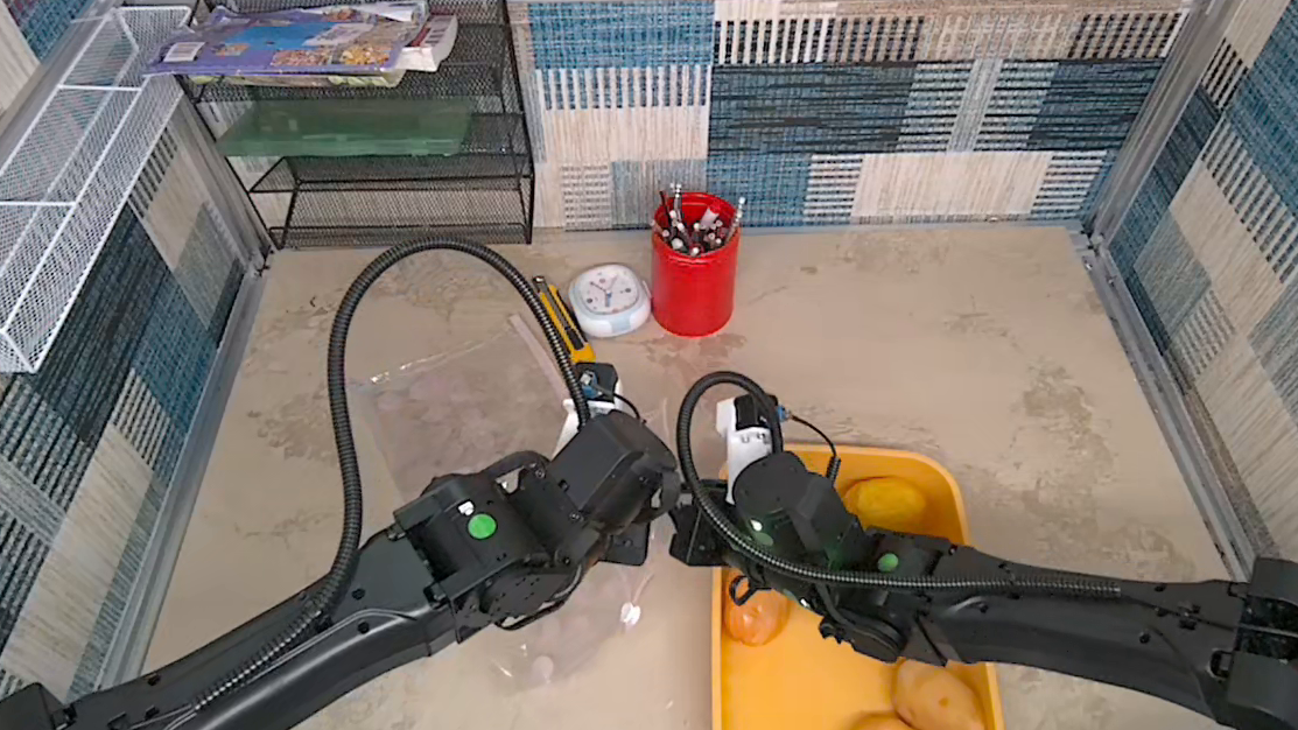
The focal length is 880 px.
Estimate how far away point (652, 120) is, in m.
1.137
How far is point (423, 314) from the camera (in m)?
1.158
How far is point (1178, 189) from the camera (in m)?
1.099
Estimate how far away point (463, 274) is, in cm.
118.7
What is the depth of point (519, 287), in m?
0.622
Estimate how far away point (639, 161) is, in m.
1.185
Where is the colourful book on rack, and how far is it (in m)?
(338, 42), 0.833 m
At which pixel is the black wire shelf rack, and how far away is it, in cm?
(430, 152), 95.6 cm
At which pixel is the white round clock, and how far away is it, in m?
(604, 301), 1.116 m
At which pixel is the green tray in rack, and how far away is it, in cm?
(302, 125), 100.1 cm
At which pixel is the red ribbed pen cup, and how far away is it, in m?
(693, 258), 1.011 m
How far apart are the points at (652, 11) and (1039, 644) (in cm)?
76.5
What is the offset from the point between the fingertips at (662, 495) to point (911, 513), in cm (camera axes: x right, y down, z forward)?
25.7, 3.7, 9.1
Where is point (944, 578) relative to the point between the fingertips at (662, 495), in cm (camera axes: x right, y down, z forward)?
18.2, 1.0, -23.3
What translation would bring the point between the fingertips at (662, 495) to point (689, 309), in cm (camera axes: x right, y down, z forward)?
3.9, -17.5, 29.2
